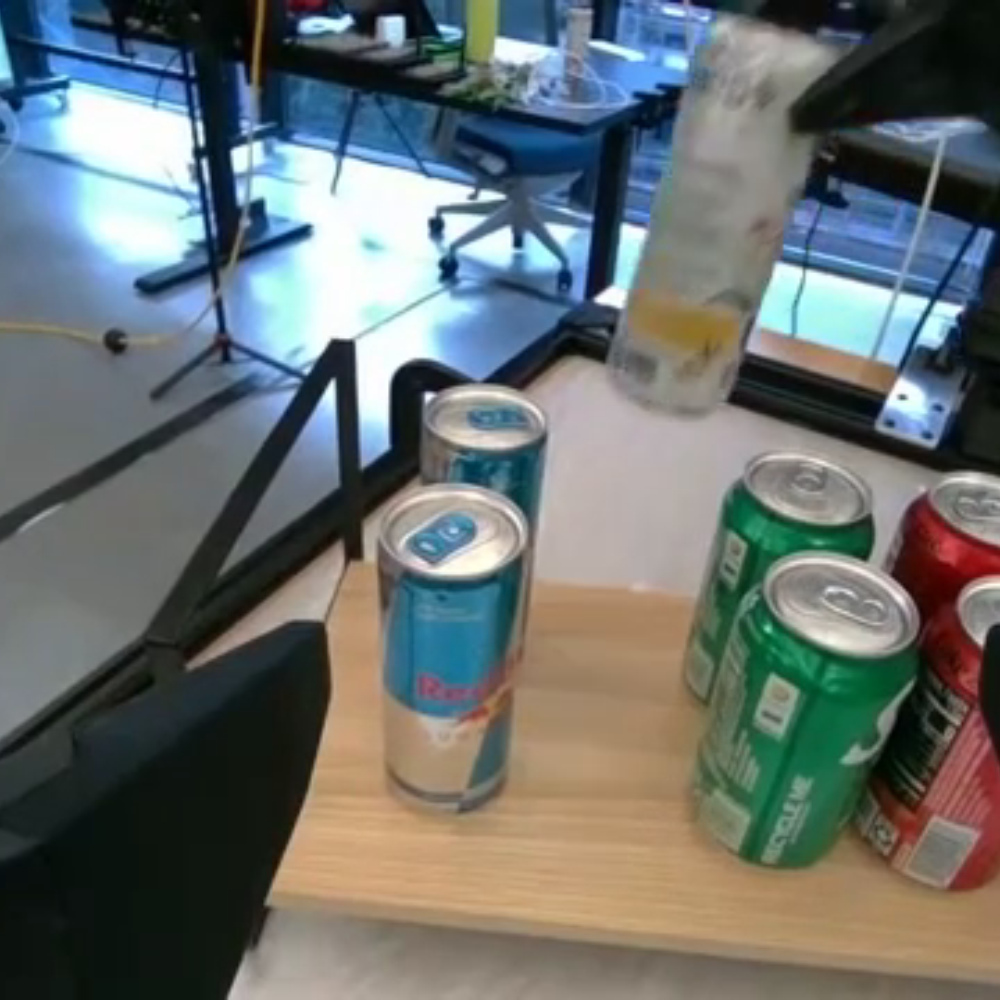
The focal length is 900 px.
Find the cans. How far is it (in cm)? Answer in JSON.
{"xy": [818, 706], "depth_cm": 30.4}
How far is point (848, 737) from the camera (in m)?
0.31
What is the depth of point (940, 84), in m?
0.33
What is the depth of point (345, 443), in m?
0.45
